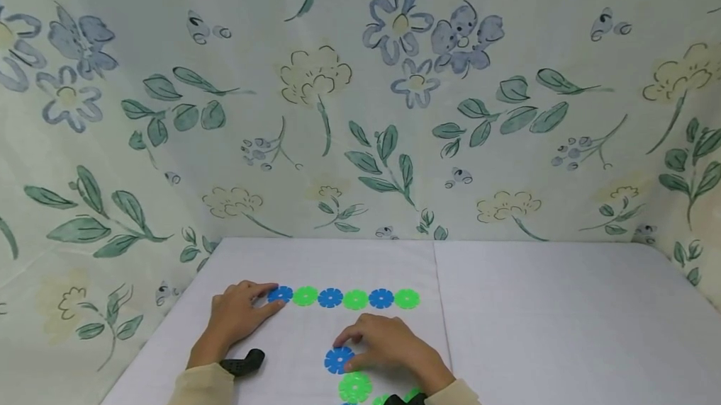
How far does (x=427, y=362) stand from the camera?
0.443m

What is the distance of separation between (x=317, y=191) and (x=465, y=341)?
1.387 feet

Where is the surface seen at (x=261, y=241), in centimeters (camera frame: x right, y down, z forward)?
(-23.0, 10.1, 79.6)

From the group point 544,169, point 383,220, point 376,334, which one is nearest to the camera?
point 376,334

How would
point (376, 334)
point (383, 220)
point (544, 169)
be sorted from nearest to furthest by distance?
1. point (376, 334)
2. point (544, 169)
3. point (383, 220)

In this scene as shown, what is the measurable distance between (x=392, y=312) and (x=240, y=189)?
420mm

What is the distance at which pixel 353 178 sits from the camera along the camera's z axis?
676 mm

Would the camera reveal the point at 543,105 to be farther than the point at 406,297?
No

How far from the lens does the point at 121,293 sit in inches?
21.69

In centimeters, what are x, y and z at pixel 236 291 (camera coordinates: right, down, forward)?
(-22.4, 18.0, 62.3)

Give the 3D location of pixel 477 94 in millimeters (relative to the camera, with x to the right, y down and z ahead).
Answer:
(197, -203, 549)

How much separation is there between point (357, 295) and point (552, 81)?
0.541 meters

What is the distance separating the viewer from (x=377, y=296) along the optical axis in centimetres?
63.3

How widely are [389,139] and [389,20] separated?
21.0 centimetres

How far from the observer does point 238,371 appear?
51.4 cm

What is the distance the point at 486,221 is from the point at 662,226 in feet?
1.254

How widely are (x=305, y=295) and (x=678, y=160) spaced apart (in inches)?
30.46

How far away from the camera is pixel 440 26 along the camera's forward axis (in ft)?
1.599

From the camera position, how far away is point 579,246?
2.364 feet

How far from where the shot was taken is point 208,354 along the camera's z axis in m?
0.512

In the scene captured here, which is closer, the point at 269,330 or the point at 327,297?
the point at 269,330

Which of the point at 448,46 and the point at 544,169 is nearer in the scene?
the point at 448,46

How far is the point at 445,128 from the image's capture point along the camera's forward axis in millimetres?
594
